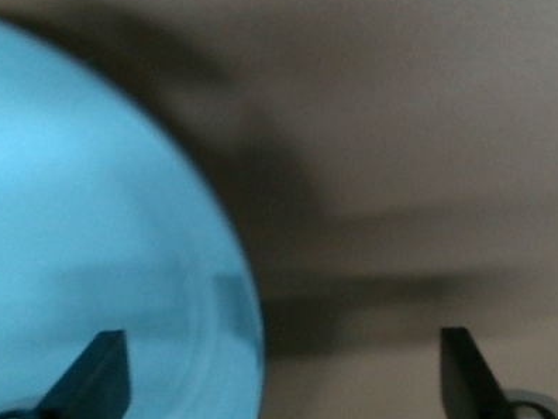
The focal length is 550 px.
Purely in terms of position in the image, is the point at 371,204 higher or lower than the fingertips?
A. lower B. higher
B.
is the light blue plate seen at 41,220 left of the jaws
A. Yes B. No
A.
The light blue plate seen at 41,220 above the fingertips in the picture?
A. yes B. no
A.
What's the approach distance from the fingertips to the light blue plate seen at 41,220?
0.010 metres.
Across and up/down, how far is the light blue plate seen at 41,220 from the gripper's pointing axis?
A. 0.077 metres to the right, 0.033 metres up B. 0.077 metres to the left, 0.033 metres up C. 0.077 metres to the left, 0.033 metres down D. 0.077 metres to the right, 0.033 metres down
B.
